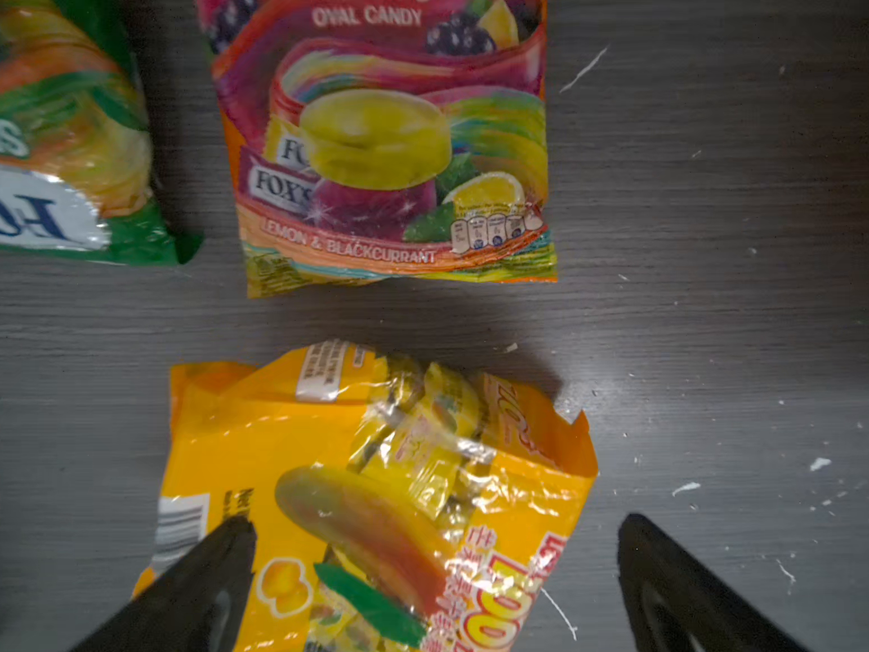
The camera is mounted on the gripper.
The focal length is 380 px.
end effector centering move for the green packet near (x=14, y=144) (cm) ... 13.8 to the left, 8.2 up
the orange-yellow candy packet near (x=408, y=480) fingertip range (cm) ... 4.2
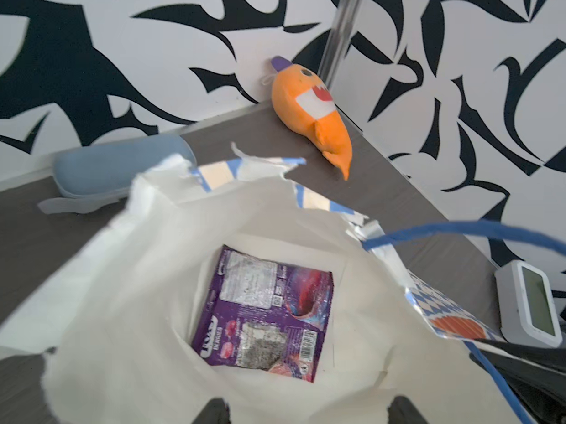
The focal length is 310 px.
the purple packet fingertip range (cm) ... 26.6
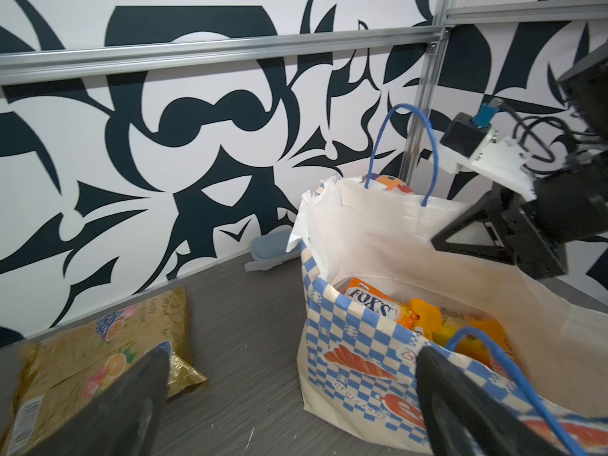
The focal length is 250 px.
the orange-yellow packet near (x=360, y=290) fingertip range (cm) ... 32.2
